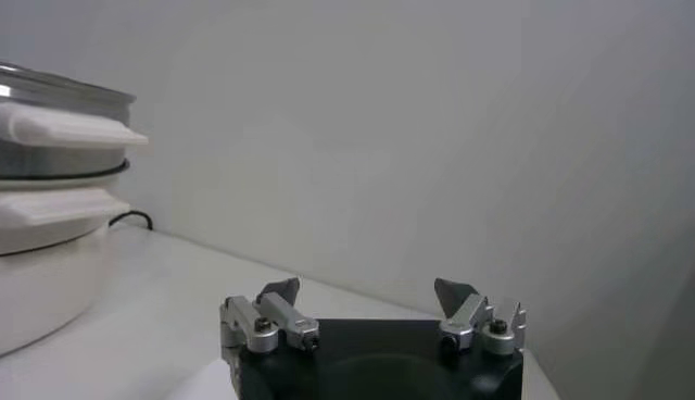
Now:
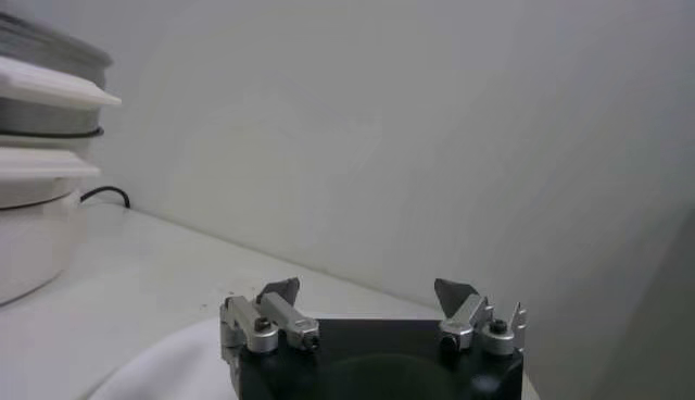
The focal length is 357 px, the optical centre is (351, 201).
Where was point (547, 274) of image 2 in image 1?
[571, 283]
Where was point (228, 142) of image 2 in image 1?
[245, 163]
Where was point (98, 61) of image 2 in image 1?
[123, 100]
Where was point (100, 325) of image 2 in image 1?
[133, 354]
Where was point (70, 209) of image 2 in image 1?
[101, 239]
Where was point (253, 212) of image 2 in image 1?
[272, 230]
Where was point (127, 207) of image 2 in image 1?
[150, 229]
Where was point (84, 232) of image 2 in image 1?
[112, 258]
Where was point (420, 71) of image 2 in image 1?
[432, 85]
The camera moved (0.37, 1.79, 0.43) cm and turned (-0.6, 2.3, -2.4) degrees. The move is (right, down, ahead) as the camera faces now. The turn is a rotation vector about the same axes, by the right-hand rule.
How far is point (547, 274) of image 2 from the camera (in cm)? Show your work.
In image 1: (571, 283)
Lens distortion: small
With the camera's turn undone = (571, 283) rotated by (0.6, -2.3, 2.4) degrees = (548, 286)
Shift in y = 286 - 274 = 12 px
Pixels from centre = 286 - 201 = 85 px
Depth = (focal length * move down - pixels from centre * move ahead) / shift = (357 * 1.79 - 85 * 0.43) / 12 = (639.03 - 36.55) / 12 = 602.48 / 12 = 50.2 cm
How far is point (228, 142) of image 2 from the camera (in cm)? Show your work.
In image 1: (245, 163)
Lens distortion: small
With the camera's turn undone = (245, 163) rotated by (0.6, -2.3, 2.4) degrees = (231, 154)
Shift in y = 154 - 142 = 12 px
Pixels from centre = 154 - 201 = -47 px
Depth = (focal length * move down - pixels from centre * move ahead) / shift = (357 * 1.79 - (-47) * 0.43) / 12 = (639.03 - (-20.21)) / 12 = 659.24 / 12 = 54.9 cm
